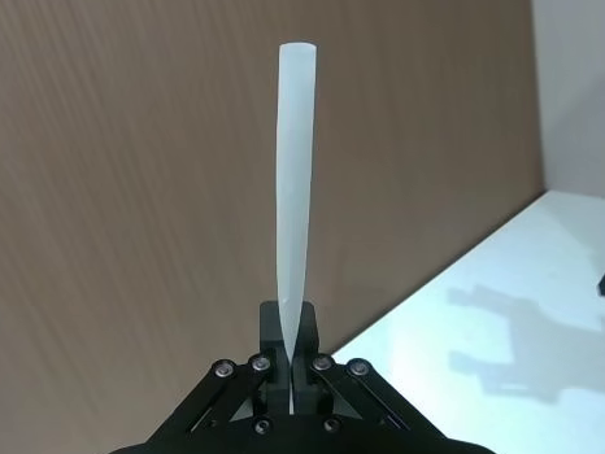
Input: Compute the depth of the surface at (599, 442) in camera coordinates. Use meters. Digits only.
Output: 0.422
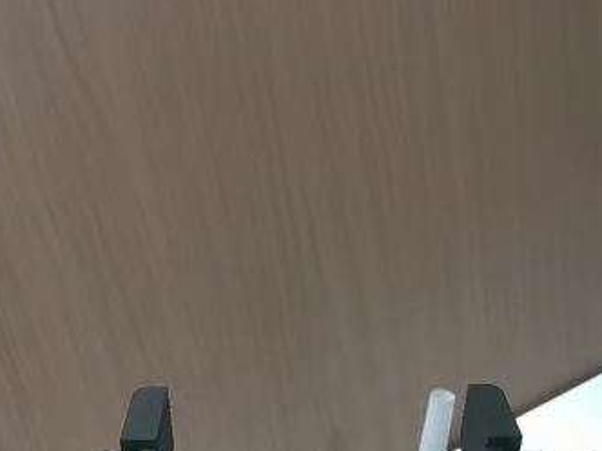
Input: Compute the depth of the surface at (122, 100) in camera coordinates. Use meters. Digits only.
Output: 0.374
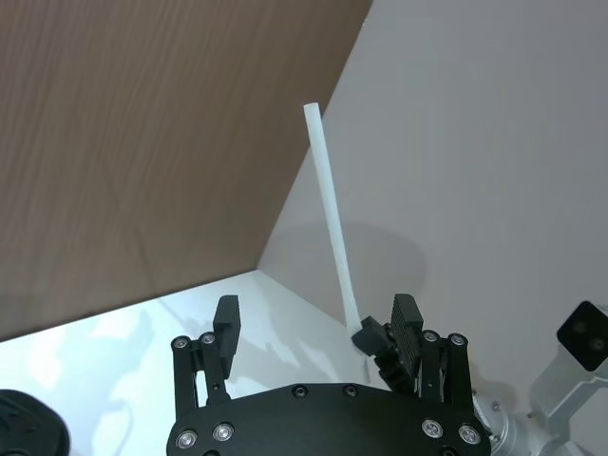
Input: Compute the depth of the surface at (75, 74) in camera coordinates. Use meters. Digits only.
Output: 0.353
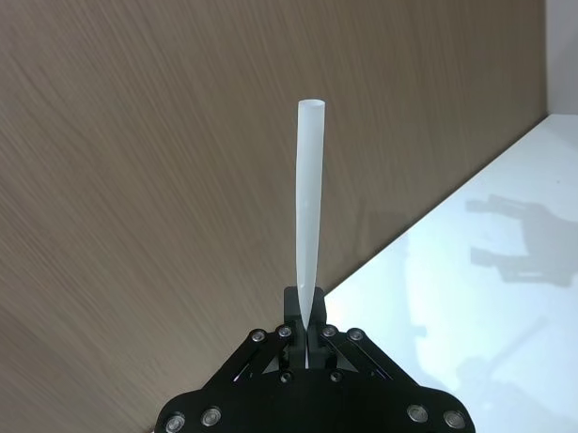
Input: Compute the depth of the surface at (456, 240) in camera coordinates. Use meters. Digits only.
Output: 0.480
